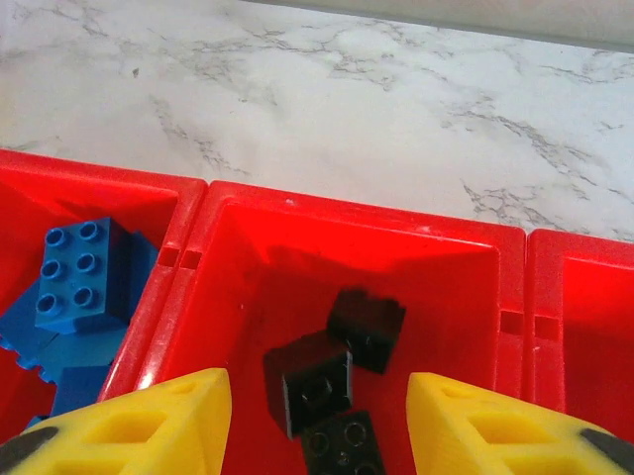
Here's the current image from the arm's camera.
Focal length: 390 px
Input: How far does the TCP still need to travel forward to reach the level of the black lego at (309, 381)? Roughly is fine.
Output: Around 2 inches forward.
